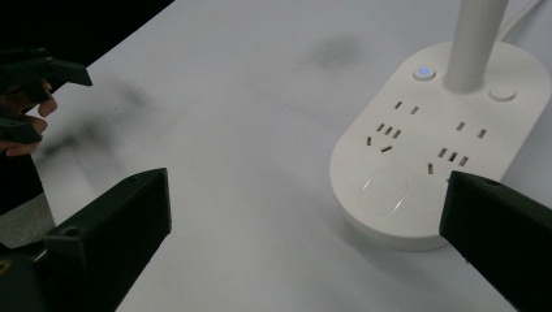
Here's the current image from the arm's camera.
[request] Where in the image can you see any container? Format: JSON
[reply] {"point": null}
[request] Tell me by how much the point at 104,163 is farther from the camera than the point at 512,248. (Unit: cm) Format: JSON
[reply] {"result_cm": 27.5}
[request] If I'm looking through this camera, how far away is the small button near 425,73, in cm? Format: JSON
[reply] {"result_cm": 21.1}
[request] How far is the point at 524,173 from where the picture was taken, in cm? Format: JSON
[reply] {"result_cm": 18.3}
